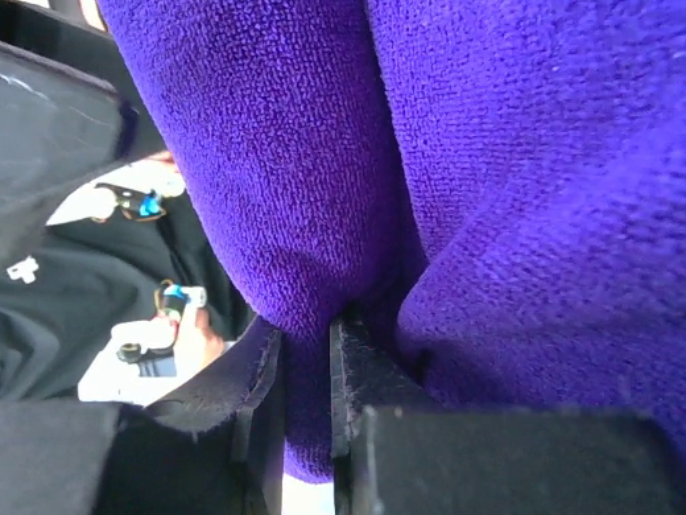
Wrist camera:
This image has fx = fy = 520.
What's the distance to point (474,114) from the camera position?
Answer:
Approx. 8cm.
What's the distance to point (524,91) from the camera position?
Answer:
Approx. 7cm.
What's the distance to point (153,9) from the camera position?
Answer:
Approx. 9cm.
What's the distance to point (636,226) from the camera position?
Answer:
Approx. 6cm.
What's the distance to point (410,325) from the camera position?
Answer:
Approx. 11cm.
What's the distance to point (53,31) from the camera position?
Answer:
Approx. 17cm.
